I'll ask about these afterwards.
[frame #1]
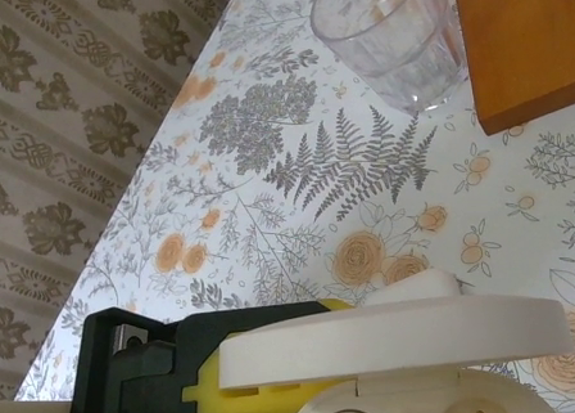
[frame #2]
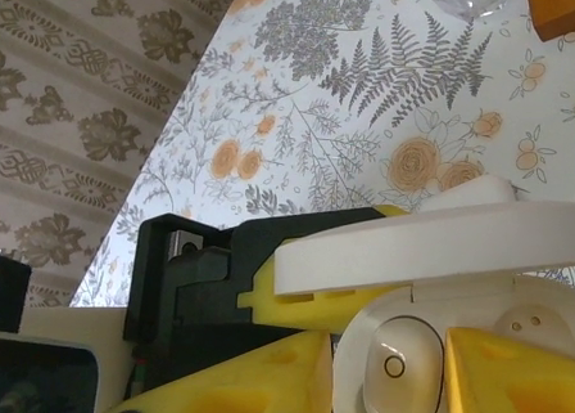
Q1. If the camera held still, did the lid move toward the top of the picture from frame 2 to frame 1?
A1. no

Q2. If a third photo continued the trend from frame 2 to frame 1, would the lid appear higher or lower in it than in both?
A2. lower

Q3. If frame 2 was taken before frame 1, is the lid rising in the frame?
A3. no

